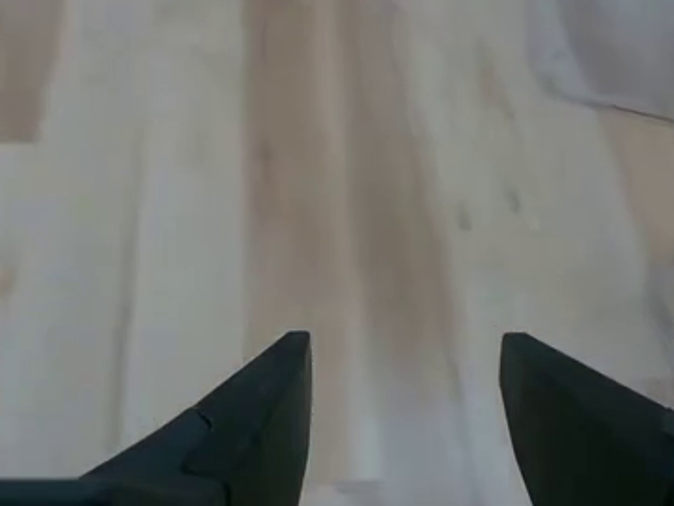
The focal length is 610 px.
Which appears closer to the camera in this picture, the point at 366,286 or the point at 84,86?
the point at 366,286

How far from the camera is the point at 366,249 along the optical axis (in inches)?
10.03

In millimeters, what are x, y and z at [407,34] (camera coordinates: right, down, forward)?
(38, -116, 319)

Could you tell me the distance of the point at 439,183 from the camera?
27.5cm

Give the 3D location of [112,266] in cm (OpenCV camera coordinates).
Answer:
(-8.8, 0.5, 23.9)

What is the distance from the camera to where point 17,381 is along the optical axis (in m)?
0.21

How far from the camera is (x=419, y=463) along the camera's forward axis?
0.709ft

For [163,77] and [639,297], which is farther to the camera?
[163,77]

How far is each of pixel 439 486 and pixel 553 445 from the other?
0.14m

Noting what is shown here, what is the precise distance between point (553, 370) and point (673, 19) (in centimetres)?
34.6

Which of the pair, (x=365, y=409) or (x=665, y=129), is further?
(x=665, y=129)

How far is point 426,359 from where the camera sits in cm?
23.5

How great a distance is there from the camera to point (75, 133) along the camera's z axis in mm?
267

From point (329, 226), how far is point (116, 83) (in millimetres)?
123

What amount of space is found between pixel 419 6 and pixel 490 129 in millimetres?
88

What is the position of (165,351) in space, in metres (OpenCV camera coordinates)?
(-0.063, 0.037, 0.226)

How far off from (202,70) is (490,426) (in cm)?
20.7

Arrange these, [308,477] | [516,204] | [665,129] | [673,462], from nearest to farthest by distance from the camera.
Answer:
[673,462]
[308,477]
[516,204]
[665,129]

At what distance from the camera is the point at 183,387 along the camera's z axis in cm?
22.0

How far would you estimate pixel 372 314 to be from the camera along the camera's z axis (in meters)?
0.24

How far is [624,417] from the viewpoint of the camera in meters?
0.07

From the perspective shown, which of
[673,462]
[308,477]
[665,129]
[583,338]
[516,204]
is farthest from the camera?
[665,129]

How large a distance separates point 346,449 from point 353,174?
11.9 cm
